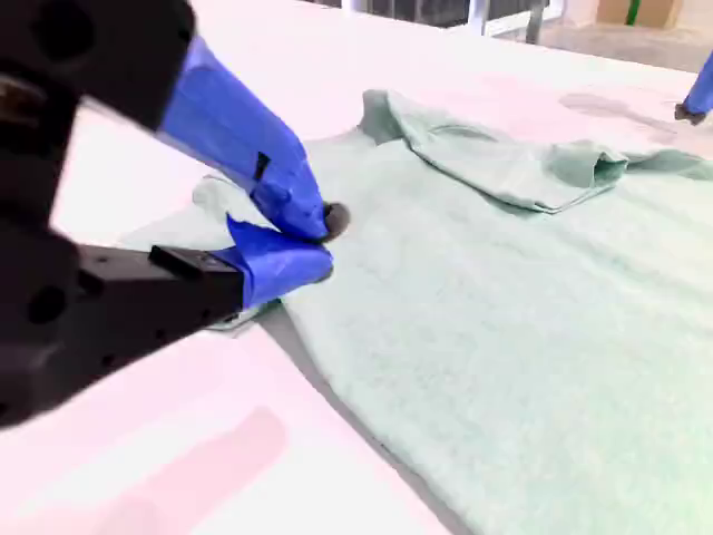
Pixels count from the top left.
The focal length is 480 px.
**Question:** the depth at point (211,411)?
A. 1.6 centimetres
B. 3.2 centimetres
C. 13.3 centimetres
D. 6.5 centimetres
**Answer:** C.

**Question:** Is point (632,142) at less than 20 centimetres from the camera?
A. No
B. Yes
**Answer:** A.

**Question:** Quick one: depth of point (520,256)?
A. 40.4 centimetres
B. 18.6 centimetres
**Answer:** B.

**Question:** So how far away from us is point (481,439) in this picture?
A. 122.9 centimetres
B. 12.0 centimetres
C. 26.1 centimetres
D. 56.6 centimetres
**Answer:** B.

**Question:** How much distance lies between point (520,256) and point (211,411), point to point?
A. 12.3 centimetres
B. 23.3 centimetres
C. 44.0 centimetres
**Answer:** A.

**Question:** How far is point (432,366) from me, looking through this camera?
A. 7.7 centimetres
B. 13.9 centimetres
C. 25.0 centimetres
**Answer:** B.

